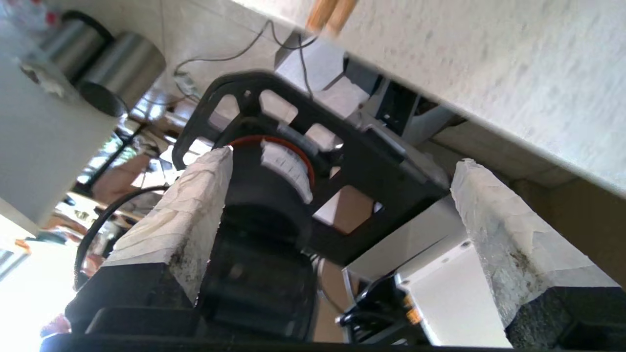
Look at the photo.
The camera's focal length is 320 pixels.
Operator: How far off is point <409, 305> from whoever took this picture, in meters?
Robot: 0.387 meters
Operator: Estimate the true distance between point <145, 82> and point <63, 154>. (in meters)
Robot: 0.361 meters
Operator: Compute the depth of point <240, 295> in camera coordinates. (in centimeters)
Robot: 17.6 centimeters
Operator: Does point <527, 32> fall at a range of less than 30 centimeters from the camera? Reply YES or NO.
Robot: YES
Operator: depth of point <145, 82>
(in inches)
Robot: 45.1 inches
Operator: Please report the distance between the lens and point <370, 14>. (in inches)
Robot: 6.4 inches
